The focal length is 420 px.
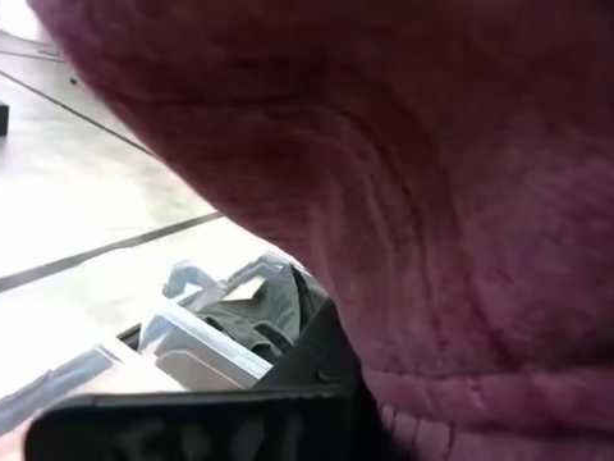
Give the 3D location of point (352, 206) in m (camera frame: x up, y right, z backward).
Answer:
(0.004, 0.008, -0.068)

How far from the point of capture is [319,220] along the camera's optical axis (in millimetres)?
75

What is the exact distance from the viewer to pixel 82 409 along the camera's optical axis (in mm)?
36

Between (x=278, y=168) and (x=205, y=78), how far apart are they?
0.060 feet

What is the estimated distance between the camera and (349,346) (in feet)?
0.234

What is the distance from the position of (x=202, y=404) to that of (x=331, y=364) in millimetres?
33

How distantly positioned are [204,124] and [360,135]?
0.98 inches

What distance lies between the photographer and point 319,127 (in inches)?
2.56

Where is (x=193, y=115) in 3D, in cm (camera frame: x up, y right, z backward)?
(1.8, -1.8, -6.6)

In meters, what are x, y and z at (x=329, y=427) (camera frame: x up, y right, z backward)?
(-0.017, 0.002, -0.036)

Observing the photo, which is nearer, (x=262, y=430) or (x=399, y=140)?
(x=262, y=430)

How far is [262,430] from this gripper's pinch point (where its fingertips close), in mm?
75

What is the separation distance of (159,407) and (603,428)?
4.0 centimetres

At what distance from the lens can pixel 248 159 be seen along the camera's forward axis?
0.071m

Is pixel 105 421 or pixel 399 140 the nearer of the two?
pixel 105 421

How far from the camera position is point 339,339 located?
0.244 feet

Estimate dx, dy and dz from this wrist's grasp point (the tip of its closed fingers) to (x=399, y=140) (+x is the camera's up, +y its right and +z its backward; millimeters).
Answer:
(33, -4, 49)

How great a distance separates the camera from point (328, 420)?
1.40 inches

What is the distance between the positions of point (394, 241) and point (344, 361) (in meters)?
0.021

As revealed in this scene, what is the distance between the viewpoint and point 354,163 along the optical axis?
0.065 meters

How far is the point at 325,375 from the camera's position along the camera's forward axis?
0.062 meters
